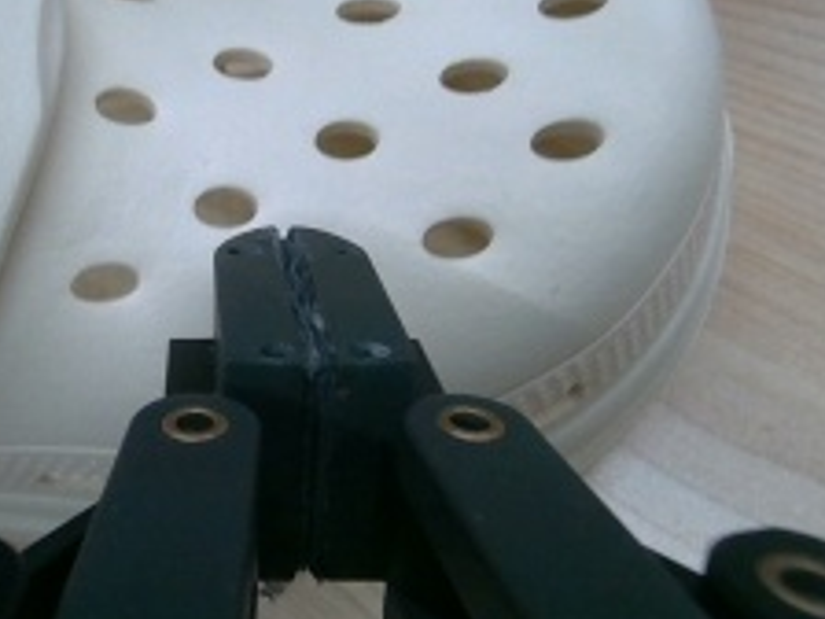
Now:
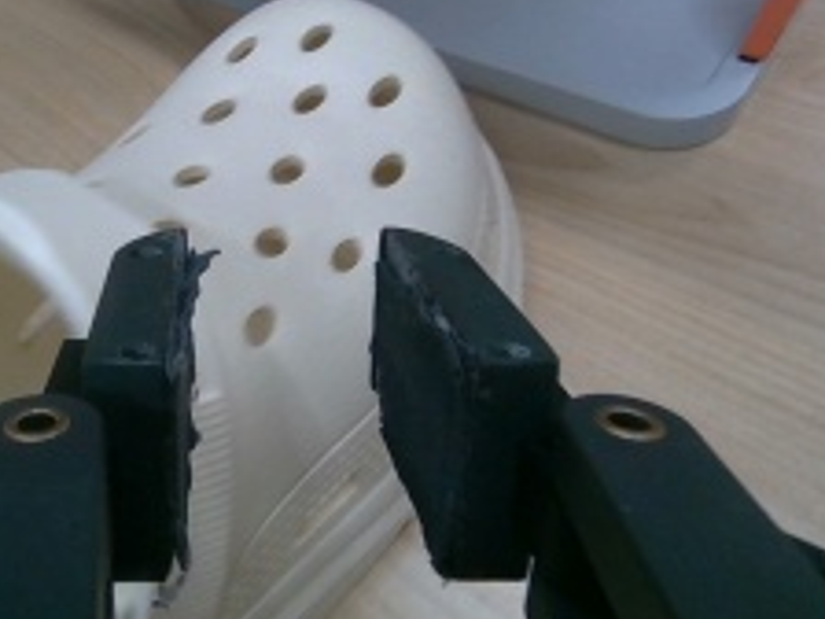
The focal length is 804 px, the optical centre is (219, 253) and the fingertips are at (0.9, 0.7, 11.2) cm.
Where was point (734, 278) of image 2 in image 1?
[755, 29]
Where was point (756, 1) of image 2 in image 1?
out of view
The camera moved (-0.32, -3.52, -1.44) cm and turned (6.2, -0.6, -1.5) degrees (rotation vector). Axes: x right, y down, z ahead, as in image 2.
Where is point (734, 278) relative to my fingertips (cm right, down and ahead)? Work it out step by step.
Same point in image 1: (755, 29)
Lens distortion: small
Without the rotation = (755, 29) rotated by (-6.2, 0.6, 1.5) degrees = (759, 133)
Parallax in y = 133 - 278 = -145 px
Pixels from centre = 133 - 253 = -120 px
Depth = (focal length * move down - pixels from centre * move ahead) / parallax = (804 * (-3.52) - (-120) * (-1.44)) / (-145) = (-2830.08 - 172.8) / (-145) = -3002.88 / (-145) = 20.7 cm
Right of the camera = (x - centre x) * depth / focal length = (734 - 219) * 20.7 / 804 = 13.3 cm
Down from the camera = (y - centre y) * depth / focal length = (278 - 253) * 20.7 / 804 = 0.6 cm
From the fingertips = (right, down, depth) - fingertips = (13.3, 0.6, 20.7) - (0.9, 0.7, 11.2) = (12.4, -0.1, 9.5) cm
Between the fingers? no
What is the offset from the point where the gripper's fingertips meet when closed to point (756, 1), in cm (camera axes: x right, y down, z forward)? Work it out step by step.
Same point in image 1: out of view, so can't triangulate
Estimated depth ~ 23.9 cm
Right of the camera ~ 16.2 cm
Down from the camera ~ -7.6 cm
From the fingertips = (right, down, depth) - fingertips = (16.2, -7.6, 23.9) - (0.9, 0.7, 11.2) = (15.3, -8.3, 12.7) cm
Between the fingers? no
